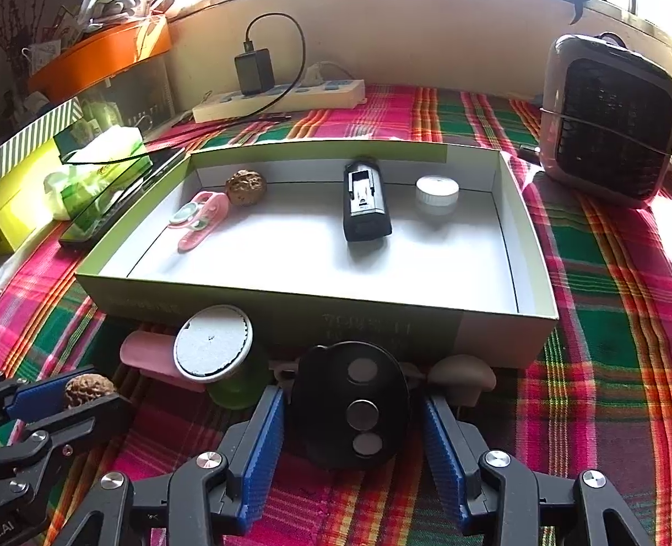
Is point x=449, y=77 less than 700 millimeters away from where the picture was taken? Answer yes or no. Yes.
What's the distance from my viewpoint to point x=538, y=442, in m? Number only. 0.102
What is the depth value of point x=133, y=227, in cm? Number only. 20.0
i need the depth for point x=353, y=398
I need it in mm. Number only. 108
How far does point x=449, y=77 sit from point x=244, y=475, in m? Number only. 0.549
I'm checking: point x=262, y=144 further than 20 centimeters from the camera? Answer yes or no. Yes.
